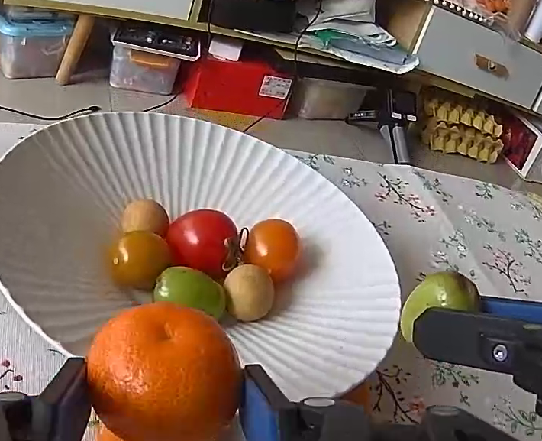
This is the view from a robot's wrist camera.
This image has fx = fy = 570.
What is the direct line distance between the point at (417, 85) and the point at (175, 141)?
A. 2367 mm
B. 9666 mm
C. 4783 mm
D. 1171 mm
D

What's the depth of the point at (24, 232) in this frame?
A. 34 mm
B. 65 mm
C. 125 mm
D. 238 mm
D

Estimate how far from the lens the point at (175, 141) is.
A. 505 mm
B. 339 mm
B

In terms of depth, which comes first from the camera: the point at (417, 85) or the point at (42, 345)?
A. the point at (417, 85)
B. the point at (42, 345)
B

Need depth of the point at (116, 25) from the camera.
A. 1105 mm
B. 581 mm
A

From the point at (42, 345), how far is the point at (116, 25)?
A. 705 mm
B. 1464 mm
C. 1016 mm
C

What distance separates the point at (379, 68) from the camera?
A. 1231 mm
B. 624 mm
A

